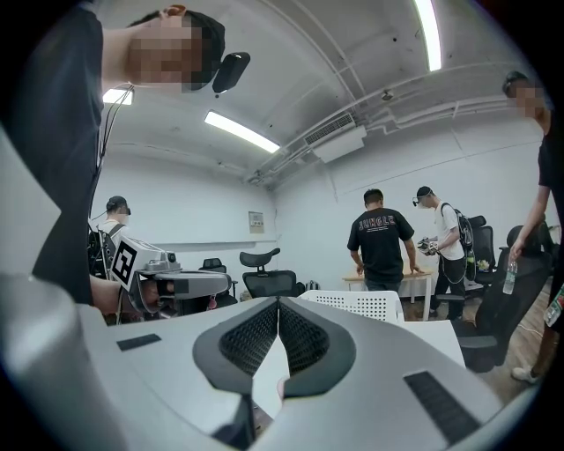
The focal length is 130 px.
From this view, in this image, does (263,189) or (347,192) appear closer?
(347,192)

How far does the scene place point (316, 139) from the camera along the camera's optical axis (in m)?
1.958

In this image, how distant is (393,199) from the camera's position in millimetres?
1834

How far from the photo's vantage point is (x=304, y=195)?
3138mm

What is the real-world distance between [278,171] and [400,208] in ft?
8.598

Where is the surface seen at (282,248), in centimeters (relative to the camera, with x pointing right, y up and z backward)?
(5.7, -51.2, -361.3)

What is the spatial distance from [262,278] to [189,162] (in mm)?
2753

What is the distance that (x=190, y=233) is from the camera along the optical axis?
2207 millimetres

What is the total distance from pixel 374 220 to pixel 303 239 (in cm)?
220.6

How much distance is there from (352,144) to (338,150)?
0.905 ft

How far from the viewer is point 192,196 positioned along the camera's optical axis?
7.578ft

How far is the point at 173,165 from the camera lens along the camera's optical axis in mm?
2064

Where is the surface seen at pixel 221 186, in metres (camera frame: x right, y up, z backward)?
(-1.330, 0.997, -2.797)

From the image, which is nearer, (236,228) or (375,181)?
(375,181)

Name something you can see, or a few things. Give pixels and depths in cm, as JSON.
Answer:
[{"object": "white basket", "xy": [363, 305], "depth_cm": 40.6}]

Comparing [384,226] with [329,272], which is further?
[329,272]

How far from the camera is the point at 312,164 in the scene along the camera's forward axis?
2827 mm

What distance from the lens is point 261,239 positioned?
3380 millimetres
